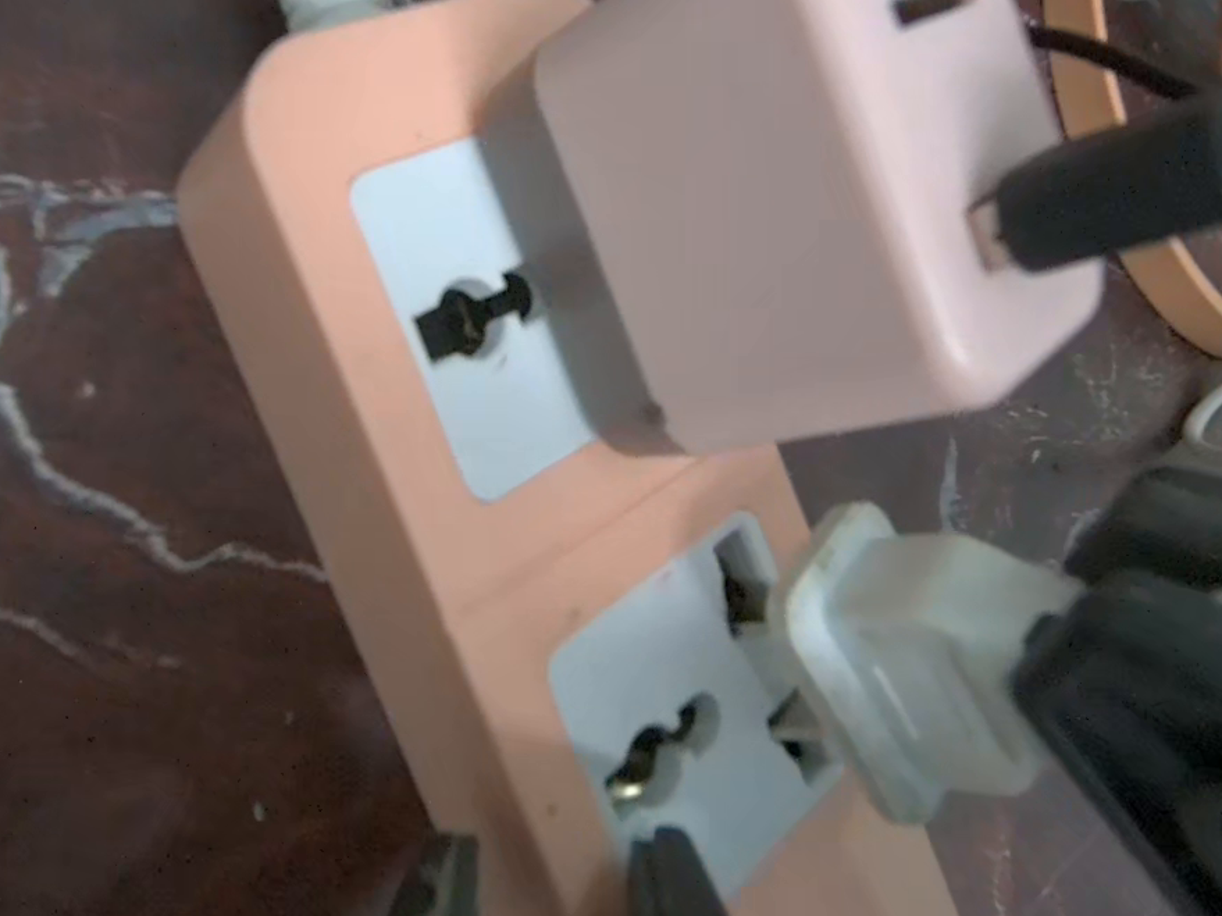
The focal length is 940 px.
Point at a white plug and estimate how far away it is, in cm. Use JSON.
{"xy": [909, 663], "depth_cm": 8.8}
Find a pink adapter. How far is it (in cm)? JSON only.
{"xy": [793, 160], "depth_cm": 7.0}
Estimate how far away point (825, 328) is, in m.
0.073
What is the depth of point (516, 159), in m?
0.100
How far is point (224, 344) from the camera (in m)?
0.114
